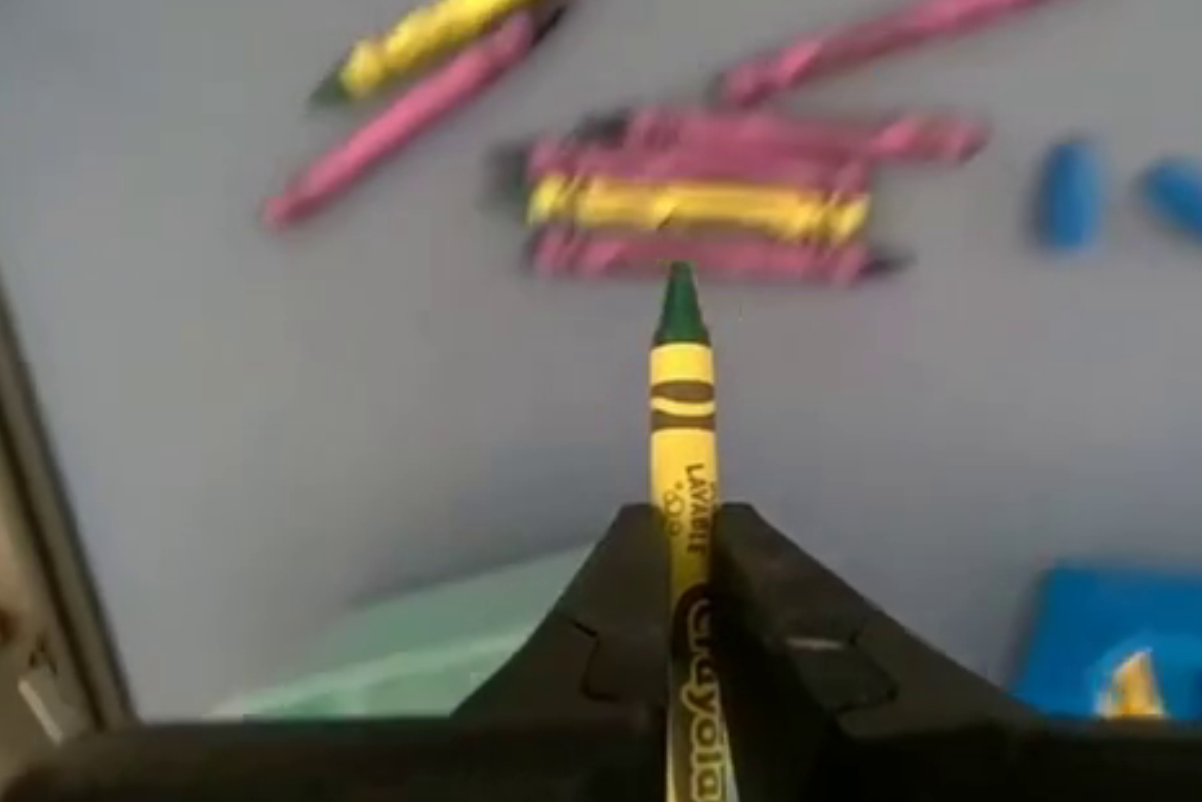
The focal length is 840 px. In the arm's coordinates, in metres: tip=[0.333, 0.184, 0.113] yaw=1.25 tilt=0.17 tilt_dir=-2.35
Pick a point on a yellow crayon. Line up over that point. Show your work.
Yellow crayon: at (681, 441)
Going straight down, the gripper lands at: (727, 361)
Gap right in the image ≈ -0.002 m
Gap up in the image ≈ 0.017 m (measured parallel to the ground, though from here the point appears below the landing spot)
Image right, in the arm's axes = (cos(yaw), sin(yaw)) = (cos(1.25), sin(1.25)) = (0.315, 0.949)
Image up, in the arm's axes = (-sin(yaw), cos(yaw)) = (-0.949, 0.315)
Move = gap right × image right + gap up × image up = -0.002 × (0.315, 0.949) + 0.017 × (-0.949, 0.315) = (-0.017, 0.003) m
Goal = tip + move = (0.333, 0.184) + (-0.017, 0.003) = (0.316, 0.187) m
Distance to move = √((-0.017)² + 0.003²) = 0.017 m
Lined up before the move (within 0.02 m)? 0.017 < 0.02, so yes
